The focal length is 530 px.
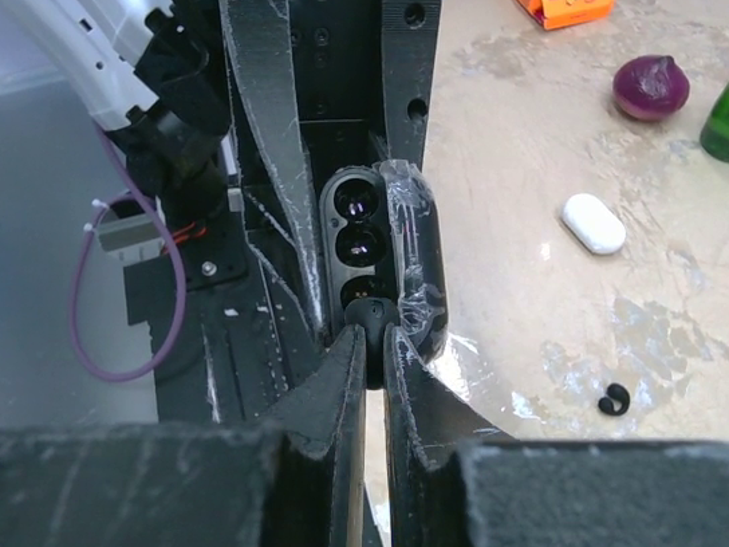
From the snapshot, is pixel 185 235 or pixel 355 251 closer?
pixel 355 251

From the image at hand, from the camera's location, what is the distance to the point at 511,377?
441mm

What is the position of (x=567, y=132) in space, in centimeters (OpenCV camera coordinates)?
(22.4, -15.6, 57.2)

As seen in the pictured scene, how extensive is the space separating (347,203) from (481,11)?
627 mm

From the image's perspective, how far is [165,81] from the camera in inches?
12.29

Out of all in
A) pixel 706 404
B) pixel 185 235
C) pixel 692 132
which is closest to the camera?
pixel 706 404

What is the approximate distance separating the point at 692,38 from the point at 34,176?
2.605 ft

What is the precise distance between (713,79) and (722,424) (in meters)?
0.414

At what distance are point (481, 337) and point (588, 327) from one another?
0.313 ft

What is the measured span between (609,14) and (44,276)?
730 millimetres

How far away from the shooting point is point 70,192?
568 millimetres

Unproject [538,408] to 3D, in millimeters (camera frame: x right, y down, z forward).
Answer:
(142, 110, 427)

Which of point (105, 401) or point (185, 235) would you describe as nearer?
point (105, 401)

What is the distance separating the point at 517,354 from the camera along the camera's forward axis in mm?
451

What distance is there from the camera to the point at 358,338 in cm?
12.9

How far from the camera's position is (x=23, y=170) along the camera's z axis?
0.588 meters

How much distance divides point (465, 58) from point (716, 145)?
0.973 feet

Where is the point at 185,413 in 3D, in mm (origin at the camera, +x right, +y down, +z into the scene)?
(-148, 116, 439)

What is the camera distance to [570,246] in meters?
0.500

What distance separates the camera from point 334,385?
0.096 m

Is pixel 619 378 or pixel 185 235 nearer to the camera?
pixel 619 378

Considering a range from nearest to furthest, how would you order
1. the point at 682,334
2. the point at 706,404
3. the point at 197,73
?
the point at 197,73, the point at 706,404, the point at 682,334

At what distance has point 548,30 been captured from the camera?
25.93 inches
